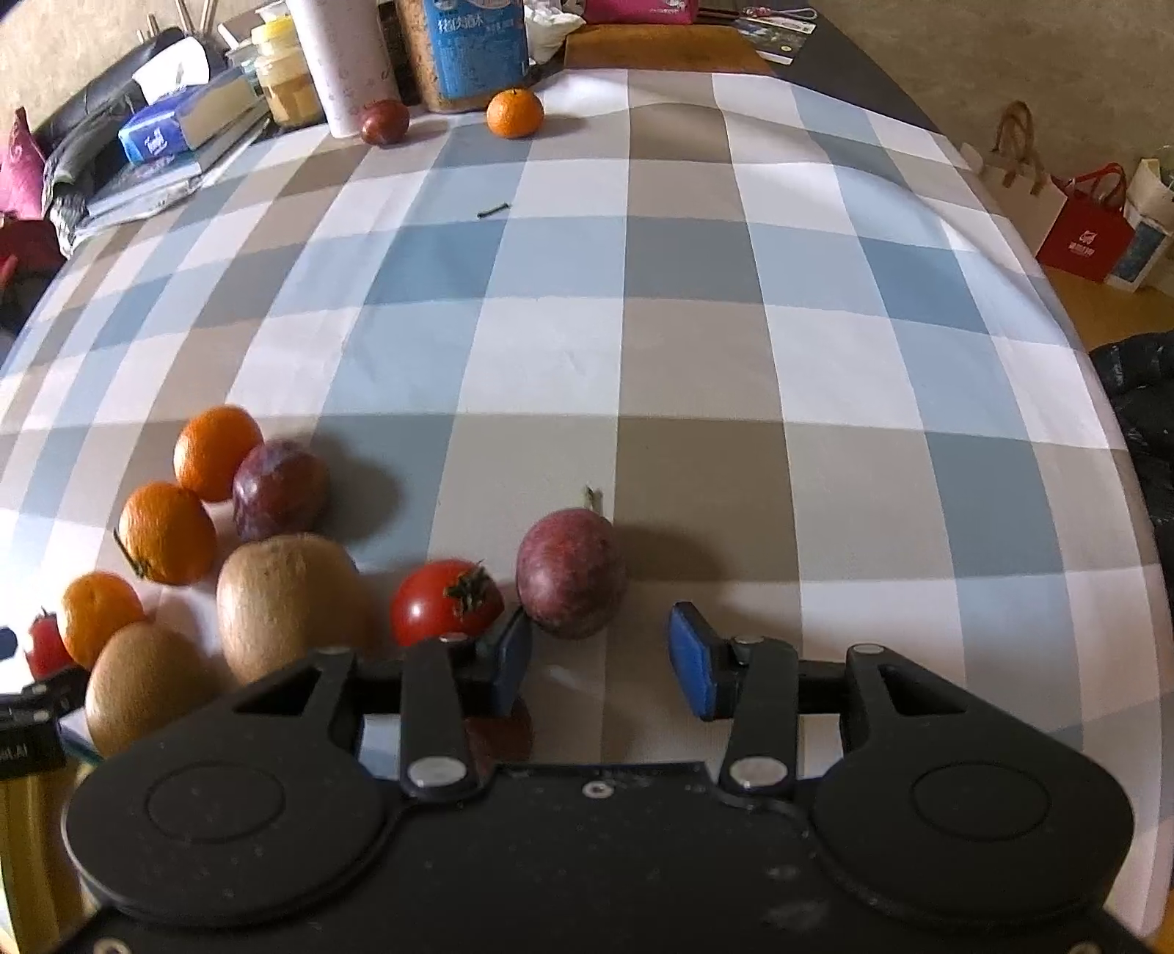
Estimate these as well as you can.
Between the small orange near column 515, row 112 and the kiwis near column 290, row 601, the greater distance from the camera belongs to the small orange.
The estimated width of the purple plum near column 571, row 573 is 2.9 cm.
For the blue-labelled bottle near column 478, row 52 versus the purple plum near column 571, row 573, the deeper object is the blue-labelled bottle.
The white cup near column 340, row 66 appears at a camera distance of 28.4 cm.
